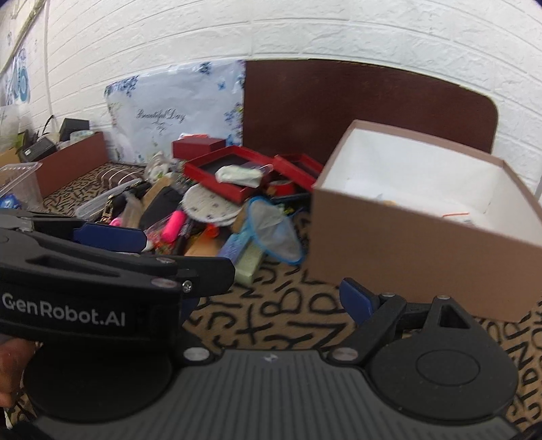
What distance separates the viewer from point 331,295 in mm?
256

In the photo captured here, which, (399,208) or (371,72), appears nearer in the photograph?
(399,208)

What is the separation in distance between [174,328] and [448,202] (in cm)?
48.1

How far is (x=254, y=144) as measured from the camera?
0.49 metres

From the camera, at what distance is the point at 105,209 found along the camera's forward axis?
0.29 metres

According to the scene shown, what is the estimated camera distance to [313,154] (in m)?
0.46

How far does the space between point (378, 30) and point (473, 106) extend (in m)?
0.21

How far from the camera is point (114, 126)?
2.022 ft

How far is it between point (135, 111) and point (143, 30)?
0.753 ft

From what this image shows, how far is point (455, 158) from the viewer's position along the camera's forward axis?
0.34 m

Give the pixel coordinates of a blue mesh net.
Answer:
[274,230]

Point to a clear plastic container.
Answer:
(17, 183)

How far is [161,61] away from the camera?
0.48 meters

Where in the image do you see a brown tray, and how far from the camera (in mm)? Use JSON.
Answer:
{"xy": [71, 162], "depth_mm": 538}

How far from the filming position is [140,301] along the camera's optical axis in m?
0.06

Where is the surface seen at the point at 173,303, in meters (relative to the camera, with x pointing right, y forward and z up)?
(-0.029, 0.067, -0.024)

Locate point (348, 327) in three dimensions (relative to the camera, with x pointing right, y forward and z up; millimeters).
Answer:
(73, 222, -103)

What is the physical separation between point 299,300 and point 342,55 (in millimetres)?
415

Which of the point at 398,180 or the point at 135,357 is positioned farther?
the point at 398,180

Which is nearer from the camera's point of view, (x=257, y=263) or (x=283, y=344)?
(x=283, y=344)
